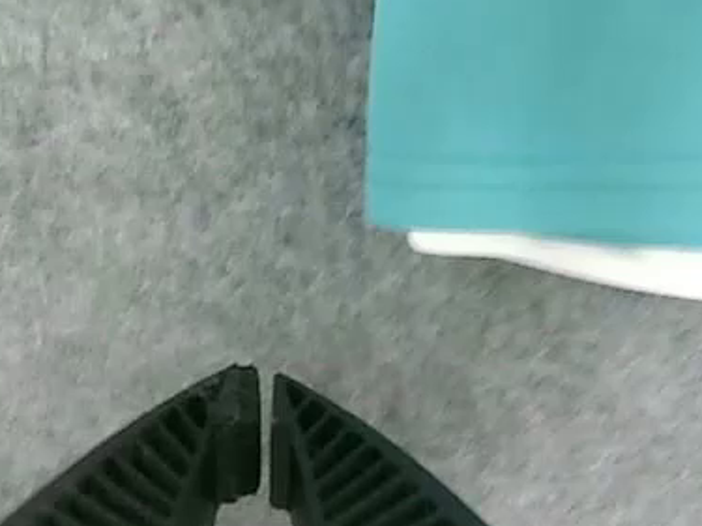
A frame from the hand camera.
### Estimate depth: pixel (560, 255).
It's about 211 millimetres away.

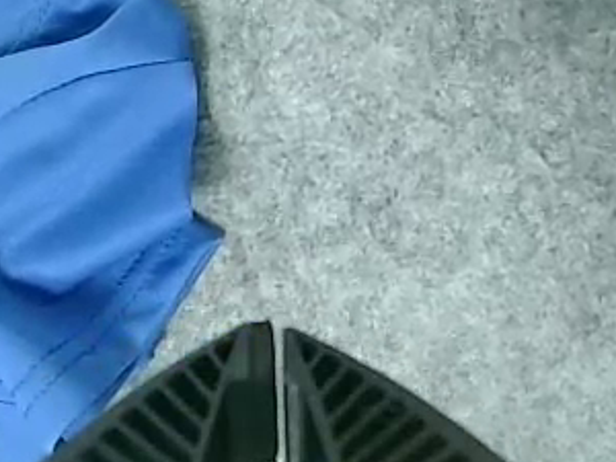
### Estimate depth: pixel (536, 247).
It's about 251 millimetres away.

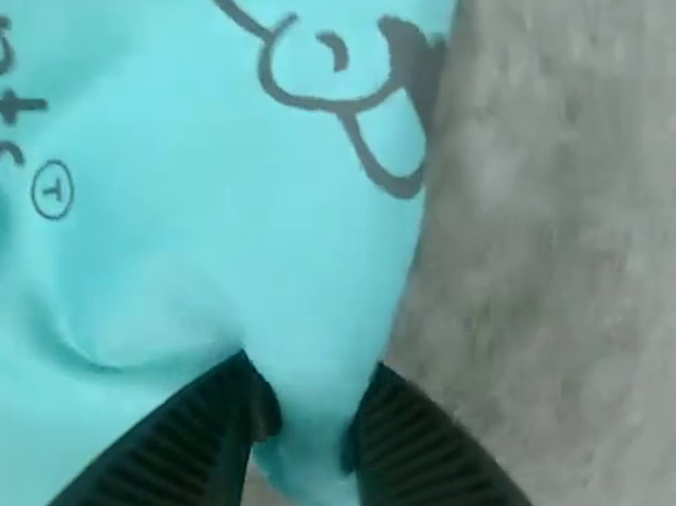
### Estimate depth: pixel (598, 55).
It's about 163 millimetres away.

